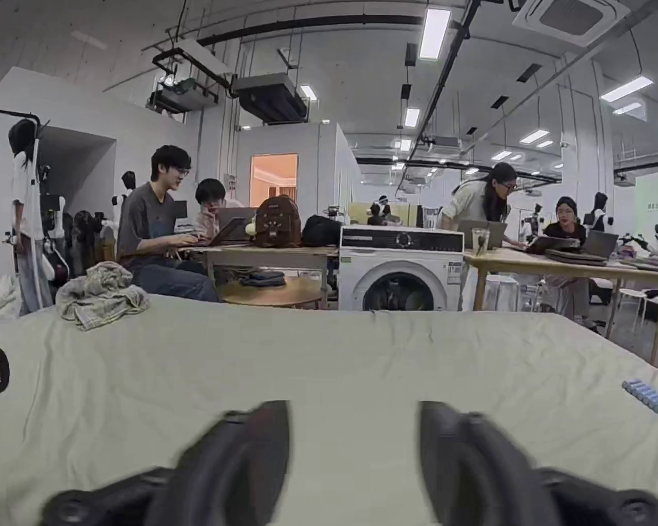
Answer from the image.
Prompt: Estimate the distance between the camera and the surface at 149,126. Measure in feet. No need to be exact. Leave out the unit.
Response: 15

Prompt: distance from camera to the surface at 200,360, in feet? No need to be exact. Leave out the unit.
Response: 2

Prompt: How much depth separates the surface at 445,306 from the surface at 281,69, in feet? No need to be exact. Leave out the unit.
Response: 16

Prompt: Say whether the surface at 242,134 is located less than 9 ft from the camera that shot this. Yes or no?
Response: No

Prompt: Camera-to-surface at 202,76 range, in feet? No need to be exact. Leave out the unit.
Response: 16

Prompt: Let me know the depth of the surface at 526,82. Measure in feet. No need to be exact. Leave out the unit.
Response: 18

